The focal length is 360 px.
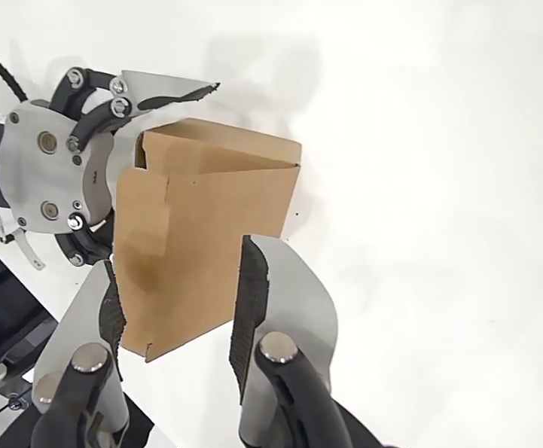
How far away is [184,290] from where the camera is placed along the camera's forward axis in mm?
141

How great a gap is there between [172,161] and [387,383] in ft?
0.84

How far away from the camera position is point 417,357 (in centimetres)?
29.5

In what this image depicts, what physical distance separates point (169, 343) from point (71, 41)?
0.23 m

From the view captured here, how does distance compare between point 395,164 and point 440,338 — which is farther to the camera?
point 440,338

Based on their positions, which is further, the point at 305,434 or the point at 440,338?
the point at 440,338

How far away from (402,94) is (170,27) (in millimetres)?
152

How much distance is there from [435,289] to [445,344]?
0.05 m

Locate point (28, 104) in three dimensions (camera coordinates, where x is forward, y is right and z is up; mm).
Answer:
(182, -131, 66)

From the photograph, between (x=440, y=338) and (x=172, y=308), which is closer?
(x=172, y=308)

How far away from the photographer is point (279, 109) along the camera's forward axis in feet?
0.82

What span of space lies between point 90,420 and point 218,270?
9.7 centimetres

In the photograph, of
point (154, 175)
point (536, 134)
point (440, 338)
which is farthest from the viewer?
point (440, 338)

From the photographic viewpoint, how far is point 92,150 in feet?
0.62

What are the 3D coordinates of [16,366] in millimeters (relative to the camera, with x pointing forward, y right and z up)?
(805, -671, -370)

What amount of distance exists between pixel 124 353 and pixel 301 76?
288 mm

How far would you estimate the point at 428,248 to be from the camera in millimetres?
268

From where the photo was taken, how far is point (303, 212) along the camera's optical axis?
0.881ft

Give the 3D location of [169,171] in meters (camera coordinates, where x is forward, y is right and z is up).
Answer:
(0.180, -0.052, 0.026)

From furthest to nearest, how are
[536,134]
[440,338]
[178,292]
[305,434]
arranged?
[440,338] → [536,134] → [178,292] → [305,434]

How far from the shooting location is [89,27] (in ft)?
0.79

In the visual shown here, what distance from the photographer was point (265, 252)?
112 mm

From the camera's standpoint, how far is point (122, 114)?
7.05 inches
